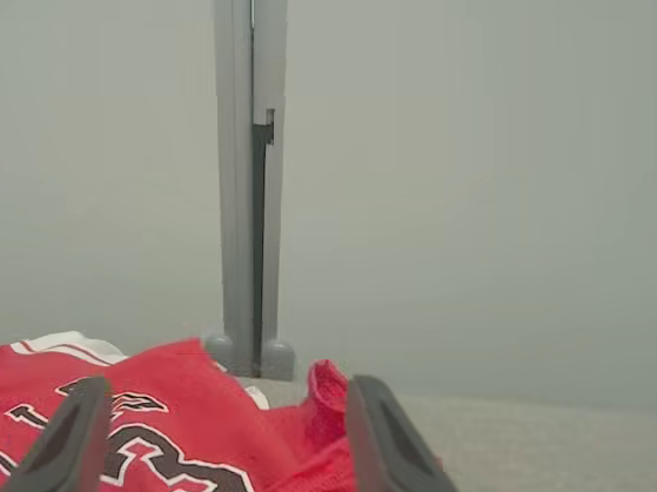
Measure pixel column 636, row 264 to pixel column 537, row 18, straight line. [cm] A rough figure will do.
About 26 cm, straight-line.
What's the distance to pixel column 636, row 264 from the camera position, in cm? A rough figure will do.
About 64 cm from the camera.
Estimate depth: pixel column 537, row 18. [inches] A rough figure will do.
That's 23 in.
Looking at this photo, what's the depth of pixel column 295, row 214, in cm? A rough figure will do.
65 cm or so.
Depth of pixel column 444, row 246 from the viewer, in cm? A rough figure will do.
65 cm or so.
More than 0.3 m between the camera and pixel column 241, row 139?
yes
